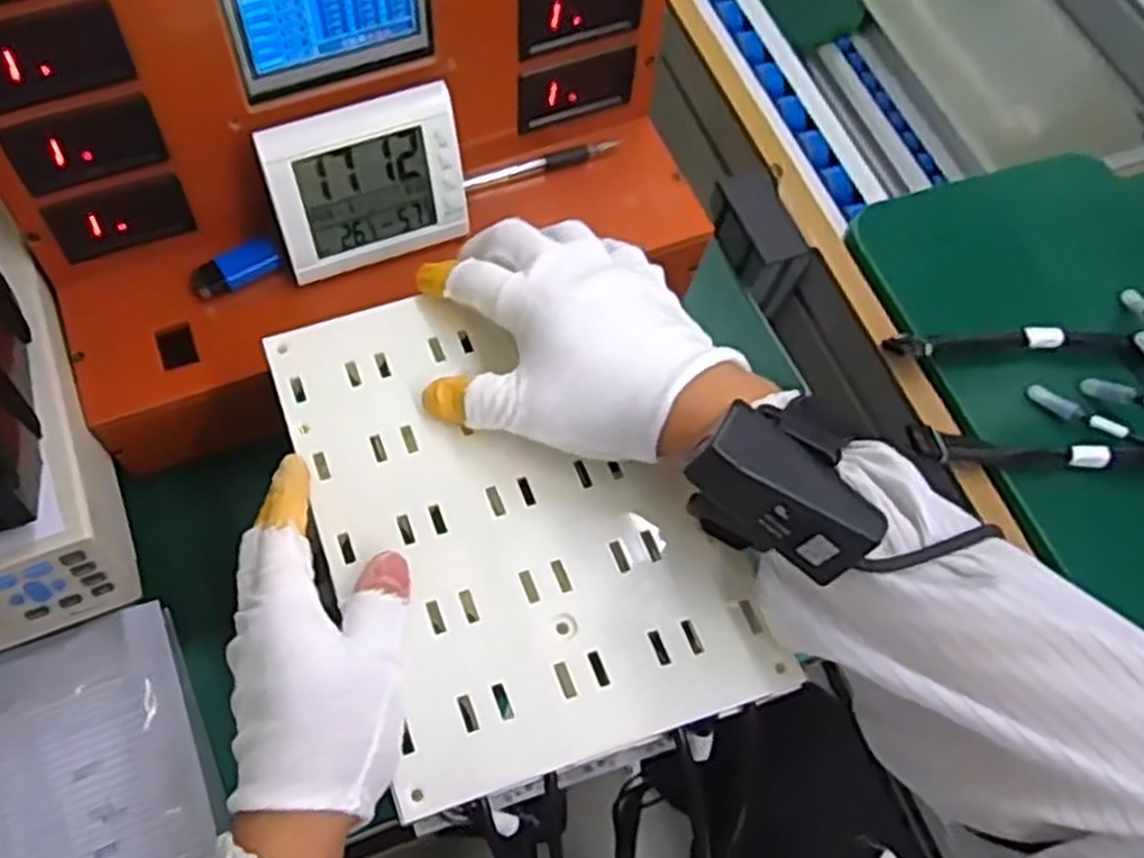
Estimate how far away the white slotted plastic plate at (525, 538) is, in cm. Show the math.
Edge pixels: (417, 294), (560, 774)
Real size ≈ 22.7 cm
Size in pixels = √((560 − 417)² + (774 − 294)²) = 501 px
Focal length ≈ 870 px
Depth = focal length × real size / size in pixels = 870 × 22.7 / 501 = 39.4 cm
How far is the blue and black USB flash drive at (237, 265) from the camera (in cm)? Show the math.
Edge pixels: (192, 290), (281, 248)
Real size ≈ 5.9 cm
Size in pixels = √((281 − 192)² + (290 − 248)²) = 98 px
Depth = focal length × real size / size in pixels = 870 × 5.9 / 98 = 52.4 cm
